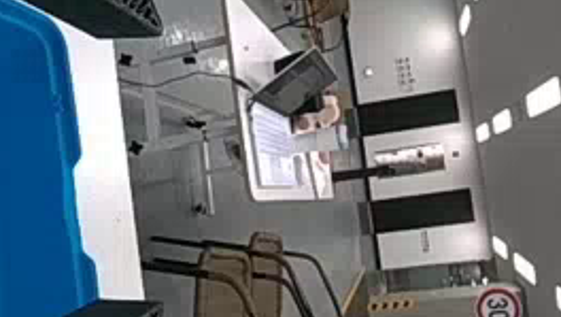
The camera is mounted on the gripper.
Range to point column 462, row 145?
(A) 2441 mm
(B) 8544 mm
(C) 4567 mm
B

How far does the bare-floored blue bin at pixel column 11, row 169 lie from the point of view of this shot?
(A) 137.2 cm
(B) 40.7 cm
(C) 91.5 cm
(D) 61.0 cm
B

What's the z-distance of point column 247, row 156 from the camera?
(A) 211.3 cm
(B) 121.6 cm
B

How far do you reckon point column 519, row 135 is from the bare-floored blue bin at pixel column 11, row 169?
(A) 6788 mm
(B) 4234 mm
A

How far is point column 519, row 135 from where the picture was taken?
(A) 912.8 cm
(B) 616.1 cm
B

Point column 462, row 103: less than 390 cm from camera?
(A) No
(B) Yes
A

